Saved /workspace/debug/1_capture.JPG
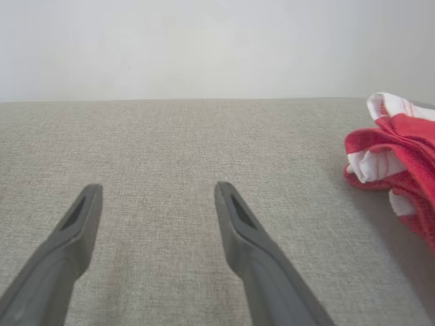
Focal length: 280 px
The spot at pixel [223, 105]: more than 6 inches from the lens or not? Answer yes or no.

Yes.

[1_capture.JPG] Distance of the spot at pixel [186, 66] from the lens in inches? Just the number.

18.6

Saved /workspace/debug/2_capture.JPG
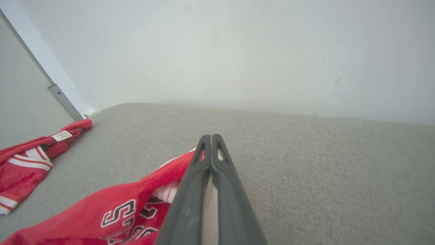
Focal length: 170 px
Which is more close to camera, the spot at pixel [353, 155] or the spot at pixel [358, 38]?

spot at pixel [353, 155]

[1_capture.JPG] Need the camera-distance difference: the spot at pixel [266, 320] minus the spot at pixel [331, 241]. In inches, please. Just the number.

-4.3

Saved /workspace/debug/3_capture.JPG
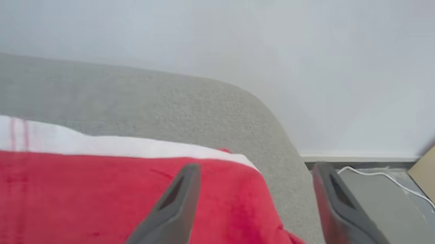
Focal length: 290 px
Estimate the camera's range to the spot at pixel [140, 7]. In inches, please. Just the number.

17.1

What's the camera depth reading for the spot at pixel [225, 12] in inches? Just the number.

18.6

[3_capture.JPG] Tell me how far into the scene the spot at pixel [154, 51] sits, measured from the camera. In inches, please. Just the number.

19.1

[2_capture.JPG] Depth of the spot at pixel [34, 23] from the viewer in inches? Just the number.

23.2

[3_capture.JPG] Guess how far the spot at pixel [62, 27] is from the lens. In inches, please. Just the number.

16.9

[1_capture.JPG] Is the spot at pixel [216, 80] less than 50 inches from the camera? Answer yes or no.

Yes.

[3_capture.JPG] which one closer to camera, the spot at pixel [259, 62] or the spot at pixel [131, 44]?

spot at pixel [131, 44]

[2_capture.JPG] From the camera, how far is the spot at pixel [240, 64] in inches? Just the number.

14.9

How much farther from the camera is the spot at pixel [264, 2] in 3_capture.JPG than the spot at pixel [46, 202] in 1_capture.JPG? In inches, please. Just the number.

11.9

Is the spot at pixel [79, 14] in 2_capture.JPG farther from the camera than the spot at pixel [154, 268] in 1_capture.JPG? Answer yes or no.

Yes.

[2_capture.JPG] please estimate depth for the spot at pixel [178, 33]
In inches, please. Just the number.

15.6

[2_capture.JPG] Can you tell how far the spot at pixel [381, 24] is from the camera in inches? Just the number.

9.8

